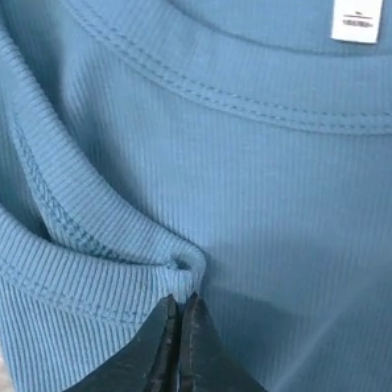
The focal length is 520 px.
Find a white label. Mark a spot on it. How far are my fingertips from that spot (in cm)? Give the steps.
Where the fingertips would meet: pixel (181, 311), depth ~ 14.9 cm
White label: pixel (358, 8), depth ~ 13.2 cm
Forward = object depth - fingertip depth = 13.2 - 14.9 = -1.7 cm
Right of the fingertips ~ 4.6 cm
Down from the fingertips ~ -8.0 cm
Distance = sqrt(forward**2 + right**2 + down**2) = sqrt((-1.7)**2 + 4.6**2 + (-8.0)**2) = 9.4 cm
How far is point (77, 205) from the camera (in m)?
0.152
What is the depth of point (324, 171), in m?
0.142
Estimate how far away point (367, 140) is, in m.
0.138
